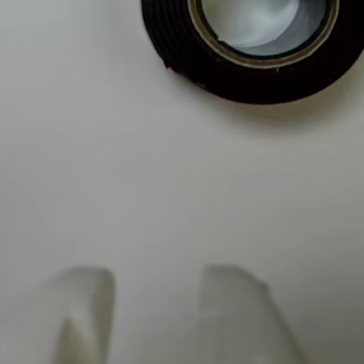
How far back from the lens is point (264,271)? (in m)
Maybe 0.171 metres.
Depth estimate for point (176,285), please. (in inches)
6.5 inches or so.
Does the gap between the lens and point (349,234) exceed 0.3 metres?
no
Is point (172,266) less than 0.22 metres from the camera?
yes
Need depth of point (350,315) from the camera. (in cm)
About 17.5 centimetres from the camera.
